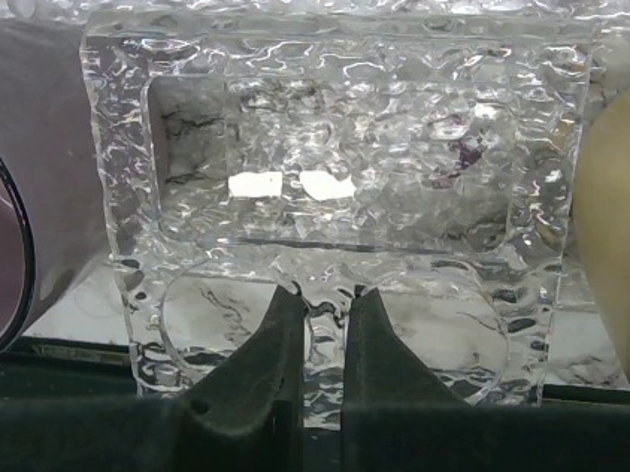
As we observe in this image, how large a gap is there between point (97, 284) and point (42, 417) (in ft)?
0.761

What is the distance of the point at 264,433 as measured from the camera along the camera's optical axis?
7.0 cm

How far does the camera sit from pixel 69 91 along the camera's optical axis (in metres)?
0.165

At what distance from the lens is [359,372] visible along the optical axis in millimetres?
89

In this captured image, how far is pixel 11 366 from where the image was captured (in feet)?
0.930

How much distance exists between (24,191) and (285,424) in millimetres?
86

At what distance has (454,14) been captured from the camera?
182mm

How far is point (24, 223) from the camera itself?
0.136 m

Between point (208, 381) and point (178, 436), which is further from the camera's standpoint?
point (208, 381)

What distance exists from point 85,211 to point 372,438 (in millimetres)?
138

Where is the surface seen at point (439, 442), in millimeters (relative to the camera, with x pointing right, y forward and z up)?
(7, 33, -12)

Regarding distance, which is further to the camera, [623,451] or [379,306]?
[379,306]

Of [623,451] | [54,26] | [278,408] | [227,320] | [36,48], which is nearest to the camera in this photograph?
[623,451]

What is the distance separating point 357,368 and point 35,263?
0.089 meters

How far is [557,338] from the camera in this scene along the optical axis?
21.9 centimetres

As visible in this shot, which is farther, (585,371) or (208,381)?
(585,371)

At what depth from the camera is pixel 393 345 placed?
0.328 ft

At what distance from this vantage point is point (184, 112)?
8.31 inches

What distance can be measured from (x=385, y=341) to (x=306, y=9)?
13.0 centimetres

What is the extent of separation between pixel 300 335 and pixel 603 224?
2.62 inches

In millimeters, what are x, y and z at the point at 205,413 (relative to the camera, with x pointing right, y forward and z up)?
(-13, 74, -22)

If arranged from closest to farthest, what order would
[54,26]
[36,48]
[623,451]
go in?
[623,451] → [36,48] → [54,26]

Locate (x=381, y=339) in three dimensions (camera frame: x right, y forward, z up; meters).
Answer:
(0.012, 0.103, -0.018)
